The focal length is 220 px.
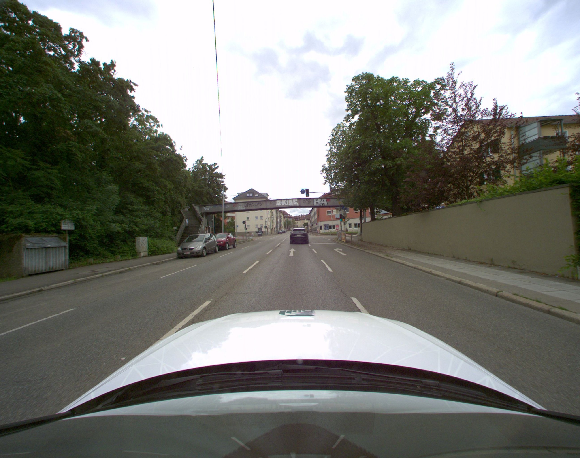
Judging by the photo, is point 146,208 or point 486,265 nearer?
point 486,265

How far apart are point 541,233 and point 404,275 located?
358 cm

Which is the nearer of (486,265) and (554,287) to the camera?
(554,287)

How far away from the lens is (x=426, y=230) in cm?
1097

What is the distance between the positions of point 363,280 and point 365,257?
5094 millimetres

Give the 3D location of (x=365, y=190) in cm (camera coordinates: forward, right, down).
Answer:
(1620, 532, -273)

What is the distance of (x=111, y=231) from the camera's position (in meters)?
13.3

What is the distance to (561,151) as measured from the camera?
9942mm

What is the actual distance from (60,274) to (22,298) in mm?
3382

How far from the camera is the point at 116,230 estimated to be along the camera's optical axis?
1317 centimetres

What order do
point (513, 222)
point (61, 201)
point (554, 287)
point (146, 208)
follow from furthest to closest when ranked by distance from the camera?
point (146, 208)
point (61, 201)
point (513, 222)
point (554, 287)

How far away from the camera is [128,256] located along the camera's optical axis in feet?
46.3

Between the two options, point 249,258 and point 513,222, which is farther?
point 249,258

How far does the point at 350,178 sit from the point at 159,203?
1617 centimetres

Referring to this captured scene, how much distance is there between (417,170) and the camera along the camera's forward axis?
39.1ft

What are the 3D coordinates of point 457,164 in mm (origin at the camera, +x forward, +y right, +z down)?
(8925, 6741, -2567)

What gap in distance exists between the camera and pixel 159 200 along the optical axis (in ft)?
59.4

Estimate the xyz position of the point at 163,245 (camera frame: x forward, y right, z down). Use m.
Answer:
(16.57, -9.95, 1.33)

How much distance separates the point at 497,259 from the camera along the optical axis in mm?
7143

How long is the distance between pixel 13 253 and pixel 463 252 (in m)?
17.8

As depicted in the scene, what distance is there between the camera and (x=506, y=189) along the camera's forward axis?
6.73m

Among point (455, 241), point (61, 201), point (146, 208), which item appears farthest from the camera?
point (146, 208)

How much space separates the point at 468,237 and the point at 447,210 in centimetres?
145
